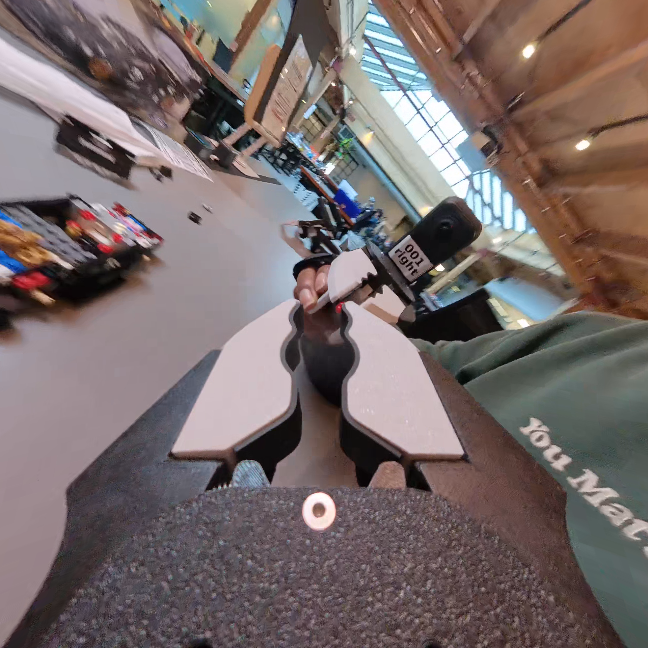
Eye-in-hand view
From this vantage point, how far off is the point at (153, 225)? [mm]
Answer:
Approximately 305 millimeters
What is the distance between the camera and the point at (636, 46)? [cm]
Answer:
Approximately 236 centimeters
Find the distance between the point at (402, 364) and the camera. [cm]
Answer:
Approximately 9 centimeters
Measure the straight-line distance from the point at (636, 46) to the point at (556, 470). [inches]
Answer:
Approximately 164 inches
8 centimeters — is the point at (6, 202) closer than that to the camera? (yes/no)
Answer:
No
